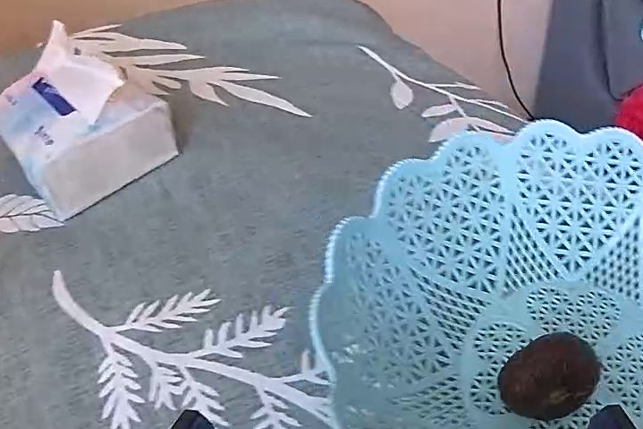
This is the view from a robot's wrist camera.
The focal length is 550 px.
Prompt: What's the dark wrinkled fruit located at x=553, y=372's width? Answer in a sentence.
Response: For the dark wrinkled fruit located at x=553, y=372, the width is 1.6 inches.

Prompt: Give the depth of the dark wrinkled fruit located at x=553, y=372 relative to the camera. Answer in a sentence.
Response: The dark wrinkled fruit located at x=553, y=372 is at a depth of 8.2 inches.

